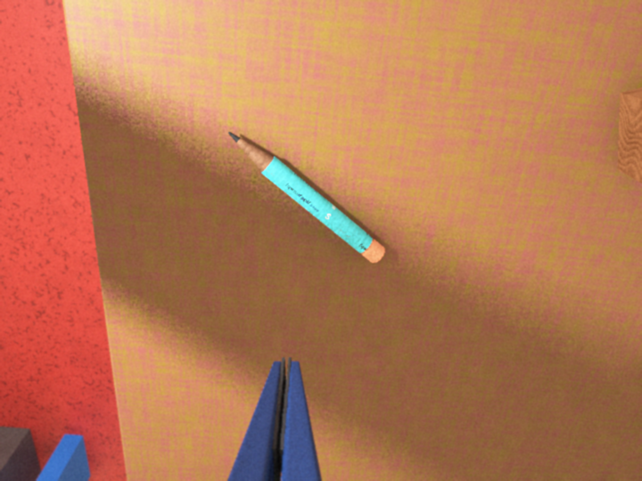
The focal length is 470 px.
Compared with the fingertips, point 112,236 sits off to the side by 12 centimetres to the left.
Centering the tool tip on point 399,20 calls for a sideways translation of 5 centimetres to the right.
Horizontally, point 331,229 is offset from the gripper to the right.
The forward distance from the fingertips along the gripper's axis to the marker is 15 centimetres.
The distance from the camera to point 112,236 is 29 centimetres.
Along the gripper's pointing direction, point 399,20 lies ahead of the fingertips by 16 centimetres.
